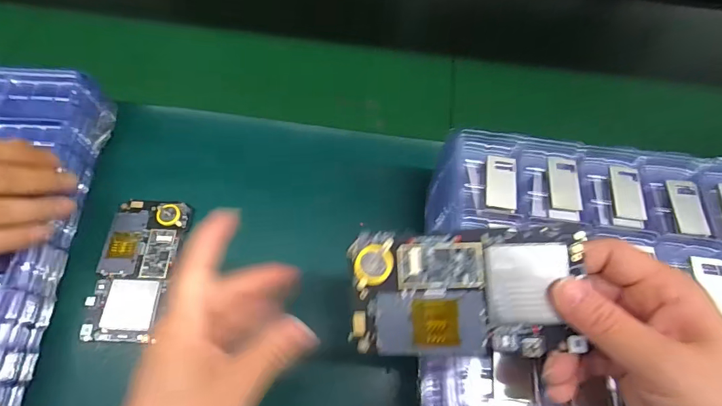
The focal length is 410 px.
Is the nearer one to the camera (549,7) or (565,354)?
(565,354)

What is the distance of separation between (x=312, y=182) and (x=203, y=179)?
0.385 ft

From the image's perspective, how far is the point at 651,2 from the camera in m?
0.89

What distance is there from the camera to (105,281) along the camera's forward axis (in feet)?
1.16

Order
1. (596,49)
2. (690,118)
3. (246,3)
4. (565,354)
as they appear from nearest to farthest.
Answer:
(565,354)
(246,3)
(690,118)
(596,49)

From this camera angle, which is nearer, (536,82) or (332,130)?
(332,130)

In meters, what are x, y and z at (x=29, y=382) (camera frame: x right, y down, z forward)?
(-0.261, 0.141, 0.324)

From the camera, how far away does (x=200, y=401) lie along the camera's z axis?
21.1 centimetres

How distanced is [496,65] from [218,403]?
49.71 inches

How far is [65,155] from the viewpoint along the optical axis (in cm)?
36.1

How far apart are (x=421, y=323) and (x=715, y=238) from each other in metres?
0.23

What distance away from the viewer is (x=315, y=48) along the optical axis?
51.4 cm

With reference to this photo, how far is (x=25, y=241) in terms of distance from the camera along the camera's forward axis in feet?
1.03

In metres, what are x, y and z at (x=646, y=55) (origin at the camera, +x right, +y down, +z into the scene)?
(0.643, -0.333, 0.928)

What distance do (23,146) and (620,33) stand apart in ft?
3.77

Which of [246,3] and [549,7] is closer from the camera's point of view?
[246,3]

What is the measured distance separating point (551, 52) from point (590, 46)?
0.333ft

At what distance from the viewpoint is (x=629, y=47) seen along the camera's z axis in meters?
0.96

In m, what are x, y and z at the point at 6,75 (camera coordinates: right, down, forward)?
(-0.331, -0.119, 0.384)

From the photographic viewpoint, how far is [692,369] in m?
0.17

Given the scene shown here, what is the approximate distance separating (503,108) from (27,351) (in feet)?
4.12

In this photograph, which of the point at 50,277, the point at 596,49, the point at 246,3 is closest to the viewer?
the point at 50,277

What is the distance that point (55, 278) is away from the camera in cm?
35.0
